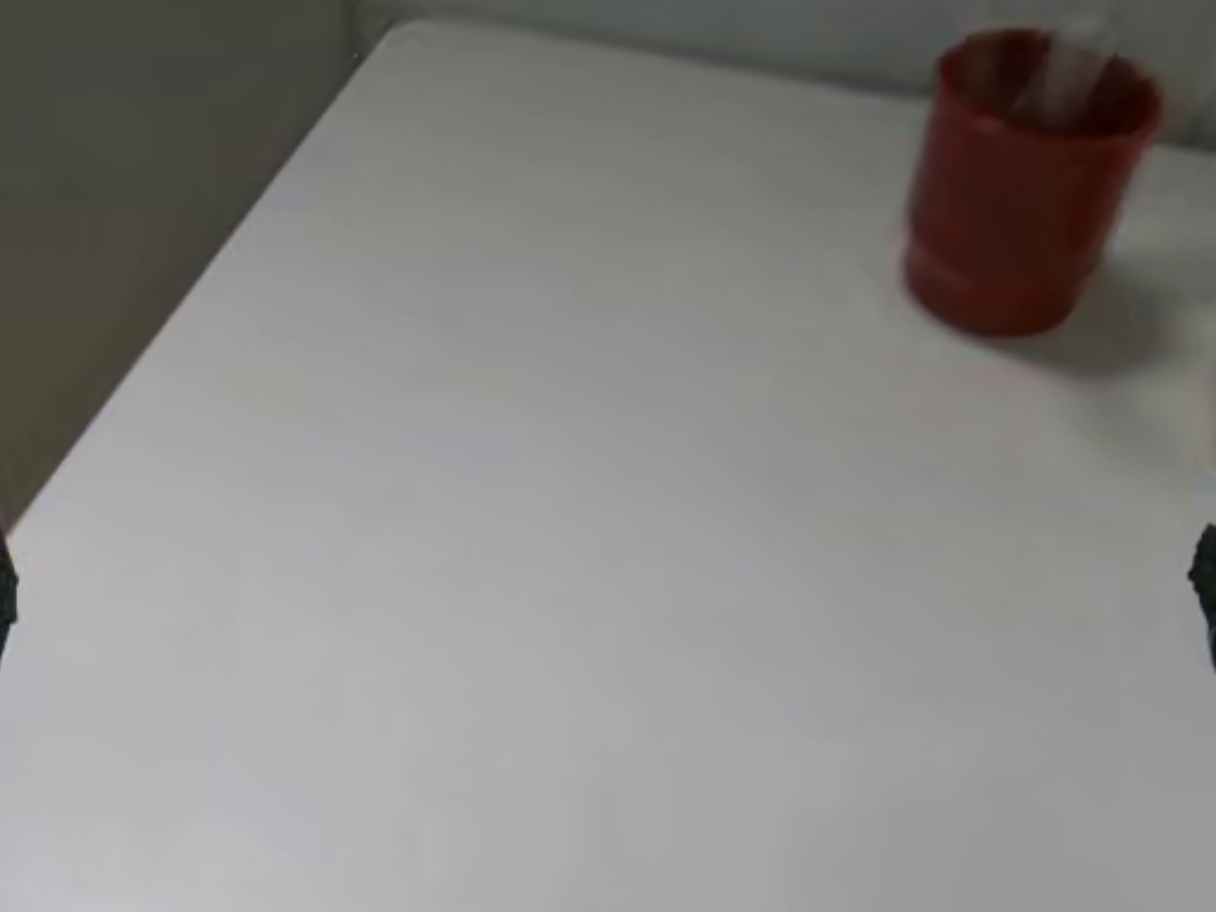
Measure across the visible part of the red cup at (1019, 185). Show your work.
Physical size ≈ 7.3 cm
Endpoints: (921, 153), (1115, 218)
Size in the image = √((1115 − 921)² + (218 − 153)²) = 205 px
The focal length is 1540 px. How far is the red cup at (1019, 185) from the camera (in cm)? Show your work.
Depth = focal length × physical size / size in the image = 1540 × 7.3 / 205 = 54.8 cm
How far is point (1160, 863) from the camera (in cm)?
43.1
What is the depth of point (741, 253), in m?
0.629
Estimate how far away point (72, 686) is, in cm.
46.7
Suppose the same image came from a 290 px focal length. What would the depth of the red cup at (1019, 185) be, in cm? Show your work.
Depth = focal length × physical size / size in the image = 290 × 7.3 / 205 = 10.3 cm
